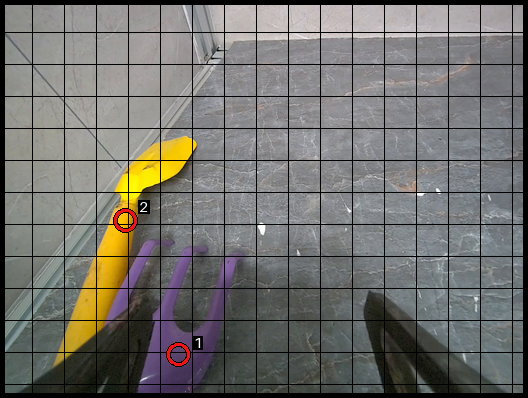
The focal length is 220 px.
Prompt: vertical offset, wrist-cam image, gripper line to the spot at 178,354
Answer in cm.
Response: 4.2cm down

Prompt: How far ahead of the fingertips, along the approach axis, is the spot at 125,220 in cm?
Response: 7.6cm

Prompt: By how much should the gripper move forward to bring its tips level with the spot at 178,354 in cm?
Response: 0.8cm

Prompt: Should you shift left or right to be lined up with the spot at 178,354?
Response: left

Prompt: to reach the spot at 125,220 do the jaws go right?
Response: no

